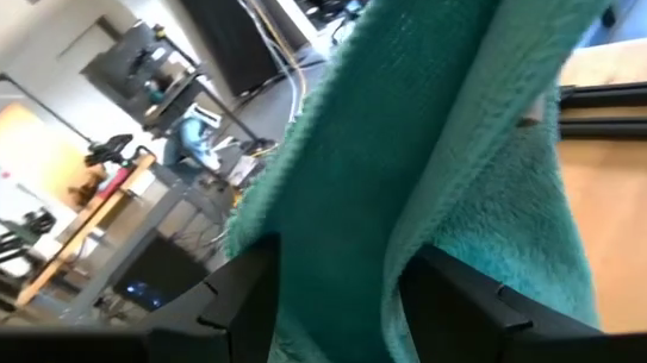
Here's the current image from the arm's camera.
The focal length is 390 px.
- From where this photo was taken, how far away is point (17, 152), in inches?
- about 139.8 inches
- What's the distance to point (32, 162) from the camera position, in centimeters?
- about 362.0 centimeters
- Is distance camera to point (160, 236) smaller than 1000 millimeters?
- nope
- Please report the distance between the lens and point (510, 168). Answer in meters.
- about 0.106 meters
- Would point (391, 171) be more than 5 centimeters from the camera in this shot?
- yep
